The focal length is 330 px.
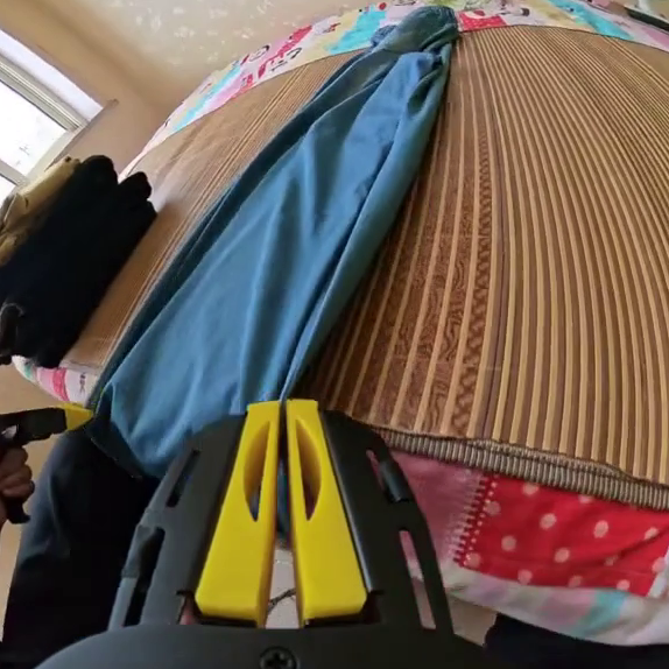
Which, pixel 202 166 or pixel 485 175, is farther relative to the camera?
pixel 202 166

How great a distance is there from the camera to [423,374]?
18.6 centimetres

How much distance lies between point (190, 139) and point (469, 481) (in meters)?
0.99

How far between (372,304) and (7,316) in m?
0.53

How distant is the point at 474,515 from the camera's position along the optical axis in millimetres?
148

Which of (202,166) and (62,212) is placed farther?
(202,166)

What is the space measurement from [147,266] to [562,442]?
522 mm

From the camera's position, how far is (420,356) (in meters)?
0.19

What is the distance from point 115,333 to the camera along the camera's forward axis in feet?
1.25

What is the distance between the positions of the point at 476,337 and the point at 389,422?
0.231 feet

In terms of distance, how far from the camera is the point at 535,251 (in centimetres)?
20.1

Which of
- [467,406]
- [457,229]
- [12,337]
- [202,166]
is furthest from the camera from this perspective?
[202,166]

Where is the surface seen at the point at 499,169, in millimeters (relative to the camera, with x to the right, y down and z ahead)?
(143, -146, 255)

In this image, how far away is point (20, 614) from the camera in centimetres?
15.7

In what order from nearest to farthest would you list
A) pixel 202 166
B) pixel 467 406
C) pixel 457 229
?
pixel 467 406
pixel 457 229
pixel 202 166

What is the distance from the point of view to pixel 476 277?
208 millimetres

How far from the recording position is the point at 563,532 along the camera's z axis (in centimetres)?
12.2

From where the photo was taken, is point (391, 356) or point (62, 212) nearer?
point (391, 356)

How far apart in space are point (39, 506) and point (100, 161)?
0.59 meters

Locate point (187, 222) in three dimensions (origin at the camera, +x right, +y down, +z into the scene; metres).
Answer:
(-0.214, -0.180, 0.461)

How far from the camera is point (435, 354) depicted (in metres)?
0.19

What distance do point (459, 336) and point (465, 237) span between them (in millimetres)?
83

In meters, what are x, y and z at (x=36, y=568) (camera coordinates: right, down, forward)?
(-0.359, 0.264, 0.214)
